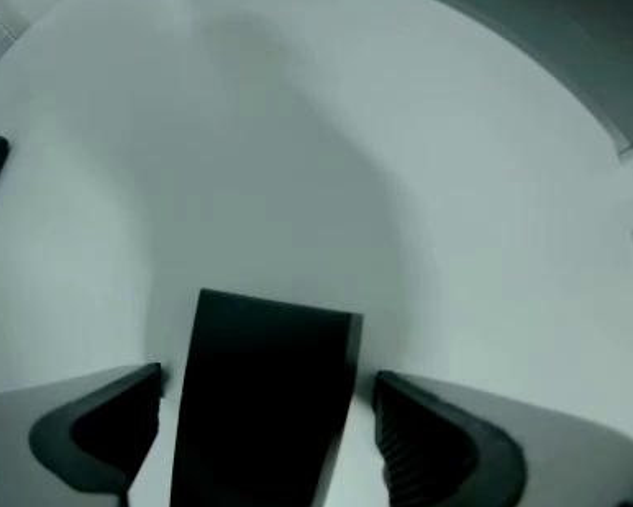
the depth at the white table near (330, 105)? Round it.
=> 13 cm
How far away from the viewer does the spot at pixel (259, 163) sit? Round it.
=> 12 cm
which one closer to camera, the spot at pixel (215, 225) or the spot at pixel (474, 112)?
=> the spot at pixel (215, 225)
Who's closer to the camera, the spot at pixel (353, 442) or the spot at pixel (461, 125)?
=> the spot at pixel (353, 442)
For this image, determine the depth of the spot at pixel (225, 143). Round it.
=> 12 cm
